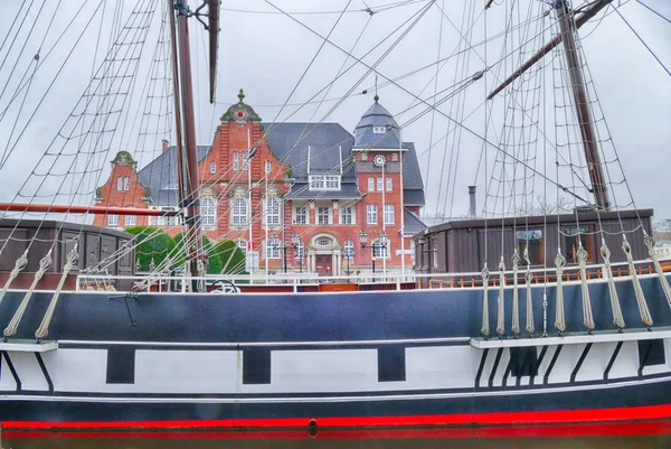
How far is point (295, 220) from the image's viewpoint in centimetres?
3269

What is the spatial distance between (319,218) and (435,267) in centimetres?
2458

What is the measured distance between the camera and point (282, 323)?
6.84 m

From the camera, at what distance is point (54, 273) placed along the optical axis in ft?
23.7

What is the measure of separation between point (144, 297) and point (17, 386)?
214 cm

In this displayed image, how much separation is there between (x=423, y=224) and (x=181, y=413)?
28057mm

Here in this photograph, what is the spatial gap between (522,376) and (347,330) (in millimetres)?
2559

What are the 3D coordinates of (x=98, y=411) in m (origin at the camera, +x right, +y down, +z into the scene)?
(-3.34, 2.64, 6.76)

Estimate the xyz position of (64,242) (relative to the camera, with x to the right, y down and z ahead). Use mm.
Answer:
(-4174, 275, 7375)

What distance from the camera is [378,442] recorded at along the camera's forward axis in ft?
22.4

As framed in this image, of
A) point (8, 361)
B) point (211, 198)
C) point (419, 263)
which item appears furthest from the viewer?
point (211, 198)

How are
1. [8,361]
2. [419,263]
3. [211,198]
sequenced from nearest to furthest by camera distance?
[8,361] < [419,263] < [211,198]

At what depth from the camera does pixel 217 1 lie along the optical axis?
8844 millimetres

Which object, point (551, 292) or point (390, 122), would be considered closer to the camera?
point (551, 292)

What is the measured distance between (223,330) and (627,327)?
5.68 meters

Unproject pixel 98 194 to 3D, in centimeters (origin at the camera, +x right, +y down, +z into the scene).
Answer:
(-1505, -192, 3050)

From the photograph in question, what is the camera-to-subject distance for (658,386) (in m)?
6.67

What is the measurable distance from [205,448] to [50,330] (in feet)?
8.94

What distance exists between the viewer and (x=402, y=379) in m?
6.79

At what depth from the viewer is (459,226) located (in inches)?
310

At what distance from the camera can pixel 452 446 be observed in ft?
22.2

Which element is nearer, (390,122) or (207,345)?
(207,345)

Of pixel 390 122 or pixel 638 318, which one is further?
pixel 390 122
